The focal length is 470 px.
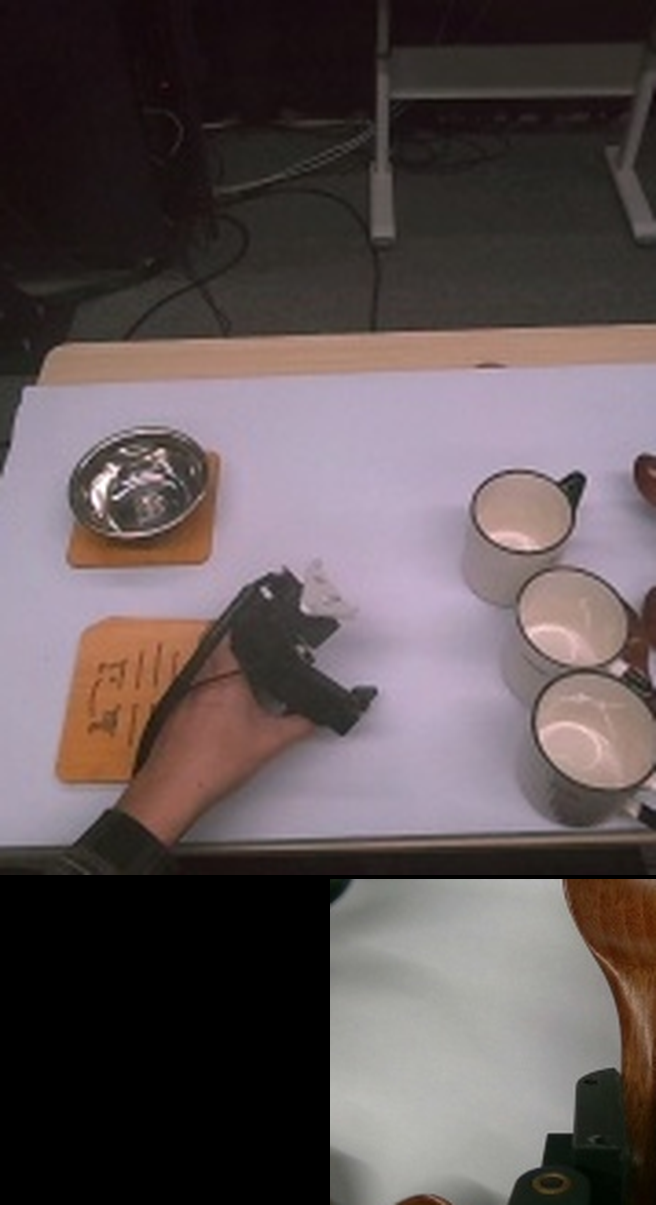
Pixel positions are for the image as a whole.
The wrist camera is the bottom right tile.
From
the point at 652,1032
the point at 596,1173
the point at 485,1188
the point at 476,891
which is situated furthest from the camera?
the point at 476,891

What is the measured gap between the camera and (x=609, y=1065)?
142mm

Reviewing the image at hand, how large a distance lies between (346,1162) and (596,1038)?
88mm

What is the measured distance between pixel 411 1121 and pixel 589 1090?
82mm

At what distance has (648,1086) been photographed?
0.09 meters

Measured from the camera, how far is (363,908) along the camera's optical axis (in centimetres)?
19.6

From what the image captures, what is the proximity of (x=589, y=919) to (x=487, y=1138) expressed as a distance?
7.5cm

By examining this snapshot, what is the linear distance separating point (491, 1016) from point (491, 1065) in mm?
17

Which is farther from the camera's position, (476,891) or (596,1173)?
(476,891)

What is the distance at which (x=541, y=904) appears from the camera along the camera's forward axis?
0.17 metres

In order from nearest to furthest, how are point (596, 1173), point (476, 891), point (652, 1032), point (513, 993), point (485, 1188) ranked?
1. point (596, 1173)
2. point (652, 1032)
3. point (485, 1188)
4. point (513, 993)
5. point (476, 891)

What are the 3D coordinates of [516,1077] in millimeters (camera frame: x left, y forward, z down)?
(-8, 151, 11)

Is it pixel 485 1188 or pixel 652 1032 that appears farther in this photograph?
pixel 485 1188

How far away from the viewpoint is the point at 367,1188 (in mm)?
153

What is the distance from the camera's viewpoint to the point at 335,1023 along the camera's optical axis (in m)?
0.18

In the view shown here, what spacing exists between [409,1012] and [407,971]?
0.054 feet

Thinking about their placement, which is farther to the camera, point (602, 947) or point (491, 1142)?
point (491, 1142)

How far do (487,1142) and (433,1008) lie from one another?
52mm

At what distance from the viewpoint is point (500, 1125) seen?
5.77 inches

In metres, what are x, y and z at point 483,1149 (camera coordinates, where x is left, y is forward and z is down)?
(0.002, 0.146, 0.033)

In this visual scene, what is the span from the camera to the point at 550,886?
0.571 feet

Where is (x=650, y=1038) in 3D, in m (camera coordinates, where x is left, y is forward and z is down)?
(-0.032, 0.092, -0.001)

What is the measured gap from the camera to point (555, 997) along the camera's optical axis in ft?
0.52
